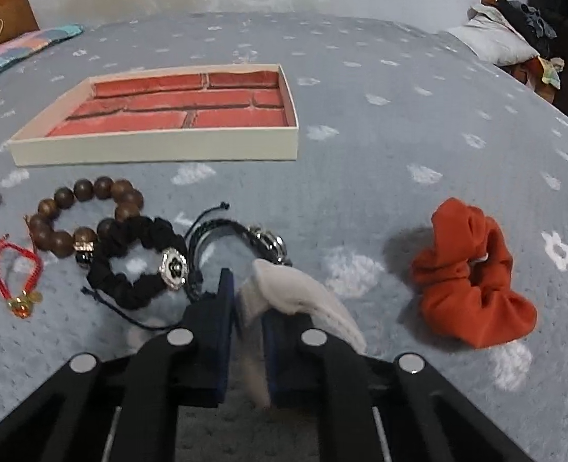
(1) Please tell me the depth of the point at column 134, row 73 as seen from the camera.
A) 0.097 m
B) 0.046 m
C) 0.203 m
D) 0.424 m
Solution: D
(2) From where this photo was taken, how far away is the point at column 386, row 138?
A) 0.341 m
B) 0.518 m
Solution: A
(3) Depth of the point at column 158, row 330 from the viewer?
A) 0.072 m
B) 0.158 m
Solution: B
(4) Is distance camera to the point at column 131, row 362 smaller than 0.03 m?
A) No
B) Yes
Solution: A
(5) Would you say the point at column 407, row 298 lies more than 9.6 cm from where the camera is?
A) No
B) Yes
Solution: B
